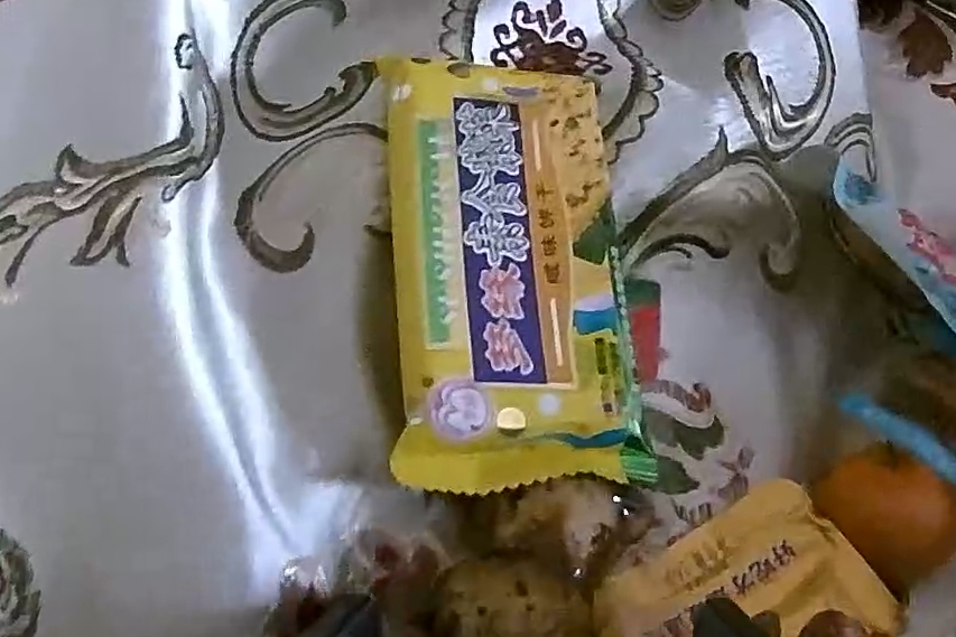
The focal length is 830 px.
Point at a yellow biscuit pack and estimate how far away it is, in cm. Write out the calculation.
Position in the image: (510, 297)
Edge pixels: (396, 277), (619, 271)
Span in pixels = √((619 - 396)² + (277 - 271)²) = 223 px
Real span ≈ 5.0 cm
Depth = focal length × real span / span in pixels = 830 × 5.0 / 223 = 18.6 cm
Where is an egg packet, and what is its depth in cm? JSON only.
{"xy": [766, 554], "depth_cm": 18.1}
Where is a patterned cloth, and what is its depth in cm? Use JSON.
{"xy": [18, 331], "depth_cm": 14.0}
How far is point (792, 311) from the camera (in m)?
0.23
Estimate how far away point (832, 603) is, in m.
0.17
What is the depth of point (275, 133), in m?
0.20
